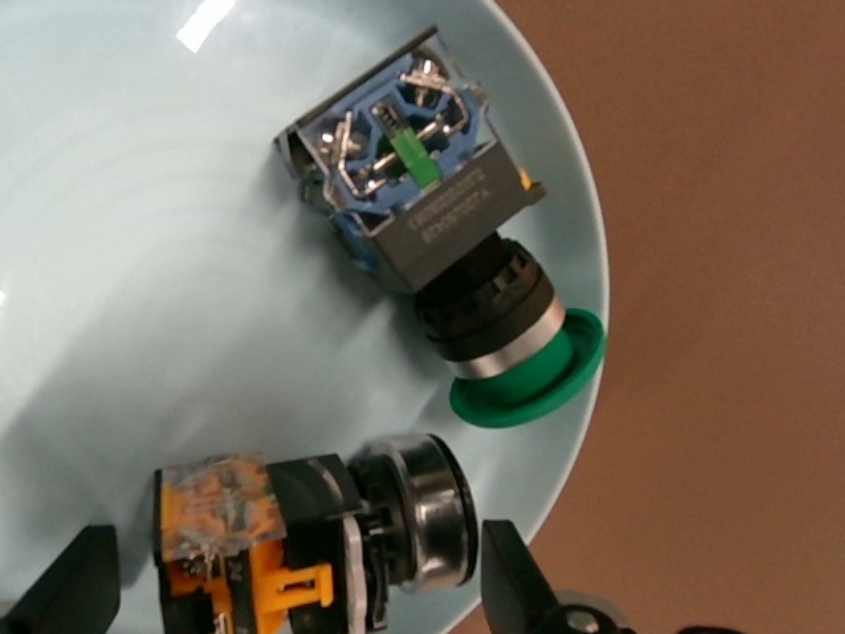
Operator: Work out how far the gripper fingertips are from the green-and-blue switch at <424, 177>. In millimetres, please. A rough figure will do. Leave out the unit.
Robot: 101
